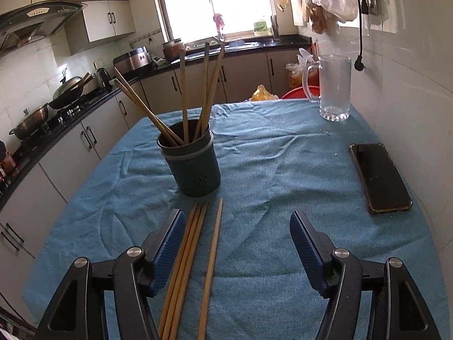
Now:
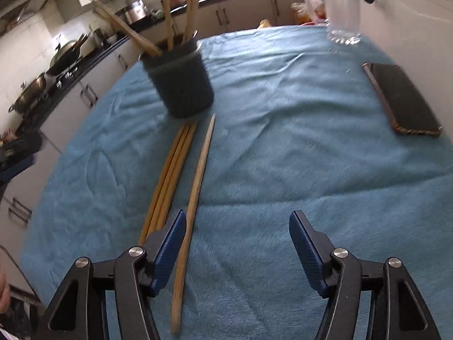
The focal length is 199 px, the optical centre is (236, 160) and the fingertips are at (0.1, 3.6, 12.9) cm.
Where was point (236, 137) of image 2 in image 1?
[241, 221]
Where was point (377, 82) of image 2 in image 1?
[359, 164]
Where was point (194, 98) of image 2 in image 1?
[205, 182]
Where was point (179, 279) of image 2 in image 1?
[202, 331]
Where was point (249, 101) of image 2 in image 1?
[251, 187]
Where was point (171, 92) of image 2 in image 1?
[184, 175]
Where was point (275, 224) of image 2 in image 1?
[273, 291]
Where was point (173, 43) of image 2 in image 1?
[188, 134]
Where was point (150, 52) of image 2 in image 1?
[168, 138]
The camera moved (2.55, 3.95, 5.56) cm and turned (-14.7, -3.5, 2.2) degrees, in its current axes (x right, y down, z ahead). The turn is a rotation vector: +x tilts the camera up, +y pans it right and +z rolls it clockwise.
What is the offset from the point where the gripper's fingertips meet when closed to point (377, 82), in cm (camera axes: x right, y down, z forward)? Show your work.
Same point in image 1: (359, 164)
Lens distortion: too large to triangulate
Depth ≈ 21.6 cm
Right of the camera ≈ 20.2 cm
Down from the camera ≈ -11.3 cm
Offset = (right, down, depth) − fingertips = (20.2, -11.3, 21.6) − (0.1, 3.6, 12.9) = (20.1, -14.9, 8.7) cm
Between the fingers? no
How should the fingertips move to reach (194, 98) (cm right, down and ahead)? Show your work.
Same point in image 1: (205, 182)
Lens distortion: too large to triangulate
Depth ≈ 24.9 cm
Right of the camera ≈ -5.6 cm
Down from the camera ≈ -8.3 cm
Offset = (right, down, depth) − fingertips = (-5.6, -8.3, 24.9) − (0.1, 3.6, 12.9) = (-5.7, -11.9, 12.0) cm
Between the fingers? no
